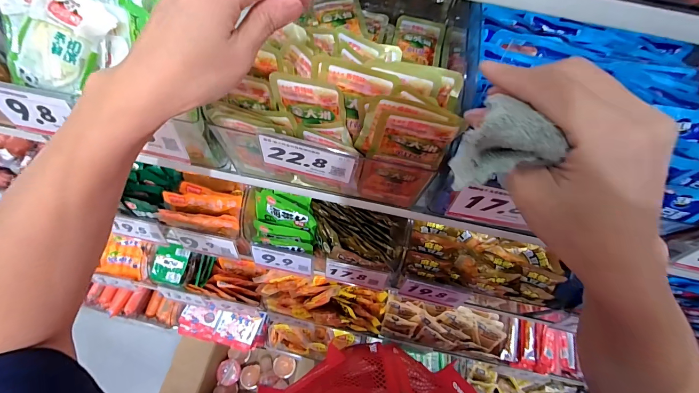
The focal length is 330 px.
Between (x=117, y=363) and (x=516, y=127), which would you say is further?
(x=117, y=363)

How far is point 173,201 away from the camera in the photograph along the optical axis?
0.477 meters

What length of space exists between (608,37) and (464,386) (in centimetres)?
49.2

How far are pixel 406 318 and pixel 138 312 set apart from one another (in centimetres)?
73.0

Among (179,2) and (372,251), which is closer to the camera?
(179,2)

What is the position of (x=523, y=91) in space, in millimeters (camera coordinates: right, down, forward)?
(96, -58, 180)

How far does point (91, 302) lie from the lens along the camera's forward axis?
83.4 cm

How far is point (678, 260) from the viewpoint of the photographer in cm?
33.4

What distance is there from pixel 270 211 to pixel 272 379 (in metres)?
1.004

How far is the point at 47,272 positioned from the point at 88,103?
0.385 feet

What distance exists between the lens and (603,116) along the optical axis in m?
0.155

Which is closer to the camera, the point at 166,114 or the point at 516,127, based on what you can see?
the point at 516,127

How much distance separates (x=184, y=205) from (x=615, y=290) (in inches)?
19.57

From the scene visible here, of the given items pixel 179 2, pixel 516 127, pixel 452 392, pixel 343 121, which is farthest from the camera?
pixel 452 392

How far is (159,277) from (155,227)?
0.215 metres

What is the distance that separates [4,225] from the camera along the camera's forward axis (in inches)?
8.01

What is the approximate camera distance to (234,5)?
0.674 feet

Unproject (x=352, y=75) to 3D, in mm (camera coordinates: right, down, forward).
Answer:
(2, -102, 277)

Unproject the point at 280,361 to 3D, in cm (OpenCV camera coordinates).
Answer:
(-26.6, 63.9, 124.1)

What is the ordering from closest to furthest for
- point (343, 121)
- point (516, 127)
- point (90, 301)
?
point (516, 127)
point (343, 121)
point (90, 301)

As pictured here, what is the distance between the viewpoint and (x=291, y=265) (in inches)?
20.59

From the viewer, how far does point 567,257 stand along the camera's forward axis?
0.188 meters

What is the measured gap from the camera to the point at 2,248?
0.654 feet
